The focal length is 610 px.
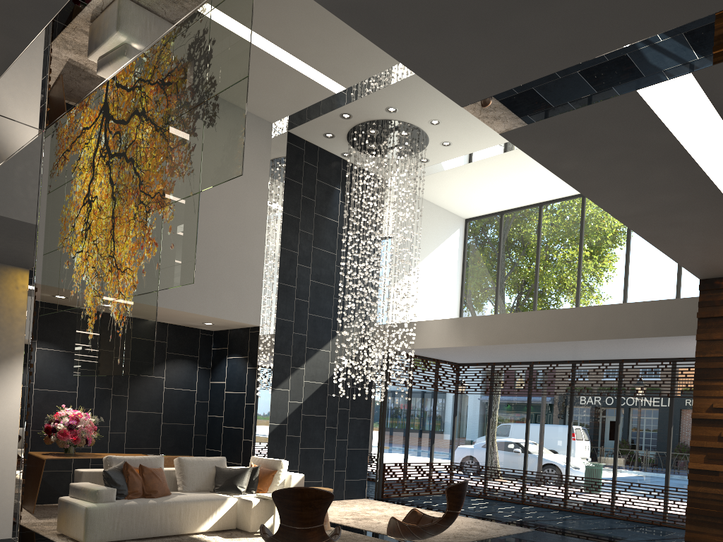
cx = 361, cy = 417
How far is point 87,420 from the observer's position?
8088mm

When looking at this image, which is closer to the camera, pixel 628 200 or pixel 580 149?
pixel 580 149

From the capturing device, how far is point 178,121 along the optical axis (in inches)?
157

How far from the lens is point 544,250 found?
39.0ft

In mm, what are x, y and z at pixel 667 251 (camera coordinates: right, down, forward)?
(2215, -1199, 4405)

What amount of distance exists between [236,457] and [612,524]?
6.20 m

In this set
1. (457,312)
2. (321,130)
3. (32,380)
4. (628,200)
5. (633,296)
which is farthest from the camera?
(457,312)

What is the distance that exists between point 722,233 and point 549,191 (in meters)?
8.10

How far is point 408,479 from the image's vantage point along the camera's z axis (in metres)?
12.0

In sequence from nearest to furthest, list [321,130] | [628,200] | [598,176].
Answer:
[598,176] < [628,200] < [321,130]

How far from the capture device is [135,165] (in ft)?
14.4

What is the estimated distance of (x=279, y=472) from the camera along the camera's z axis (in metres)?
7.88

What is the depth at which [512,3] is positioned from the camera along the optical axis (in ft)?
6.37

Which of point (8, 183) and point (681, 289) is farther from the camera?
point (681, 289)

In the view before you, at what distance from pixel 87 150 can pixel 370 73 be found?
434 cm

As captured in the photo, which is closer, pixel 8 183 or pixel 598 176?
pixel 8 183

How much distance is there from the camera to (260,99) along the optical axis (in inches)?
343

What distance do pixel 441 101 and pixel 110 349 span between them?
6.26 metres

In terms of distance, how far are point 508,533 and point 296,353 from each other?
434 centimetres

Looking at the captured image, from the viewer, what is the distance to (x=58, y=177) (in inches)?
215

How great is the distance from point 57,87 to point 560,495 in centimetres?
1043

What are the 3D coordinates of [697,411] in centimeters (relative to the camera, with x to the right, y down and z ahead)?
(281, -5, 509)

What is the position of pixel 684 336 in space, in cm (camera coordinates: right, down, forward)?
(420, -105, 792)
